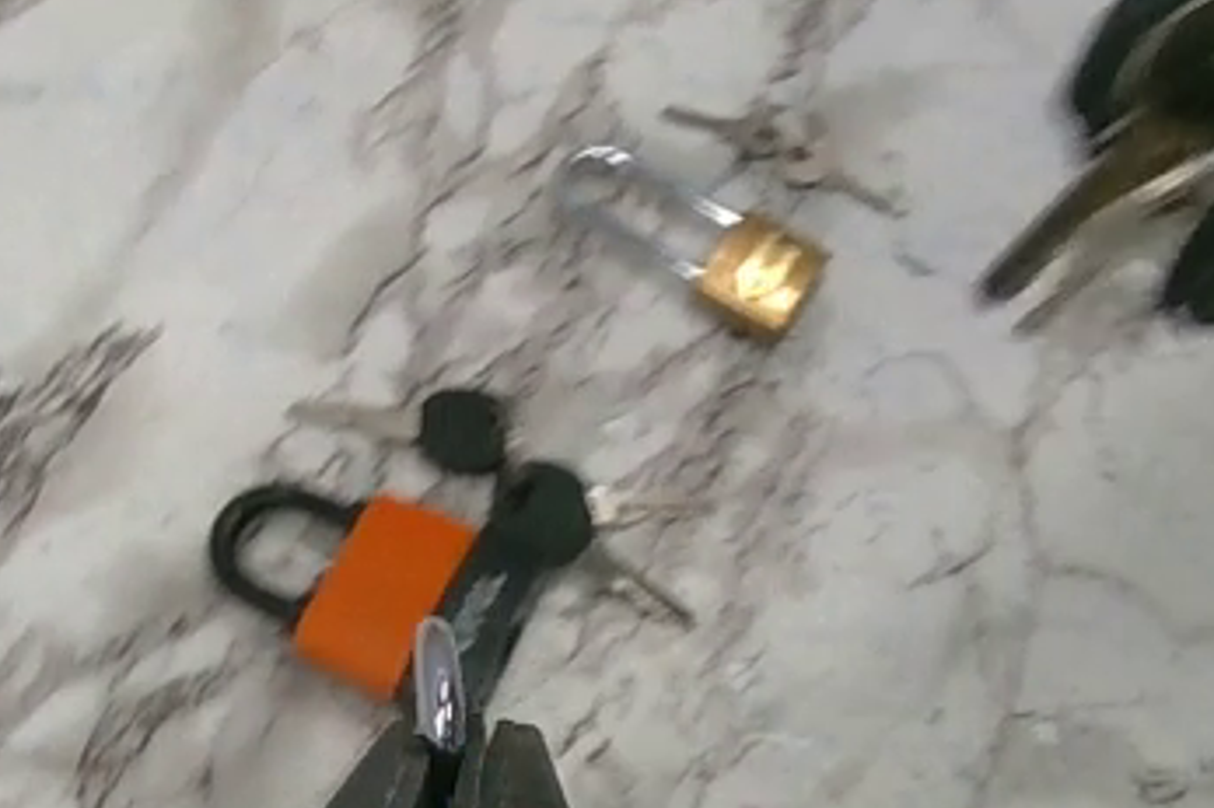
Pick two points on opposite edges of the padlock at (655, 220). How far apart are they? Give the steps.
Physical span ≈ 7.6 cm
Edge pixels: (560, 168), (805, 302)
Apparent span = √((805 - 560)² + (302 - 168)²) = 279 px
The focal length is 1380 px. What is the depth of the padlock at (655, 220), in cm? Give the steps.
Distance from the camera = focal length · physical span / apparent span = 1380 · 7.6 / 279 = 37.6 cm
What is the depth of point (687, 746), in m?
0.307
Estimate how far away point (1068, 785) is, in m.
0.313
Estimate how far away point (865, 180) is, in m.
0.379
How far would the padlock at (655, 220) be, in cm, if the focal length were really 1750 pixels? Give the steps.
Distance from the camera = focal length · physical span / apparent span = 1750 · 7.6 / 279 = 47.7 cm
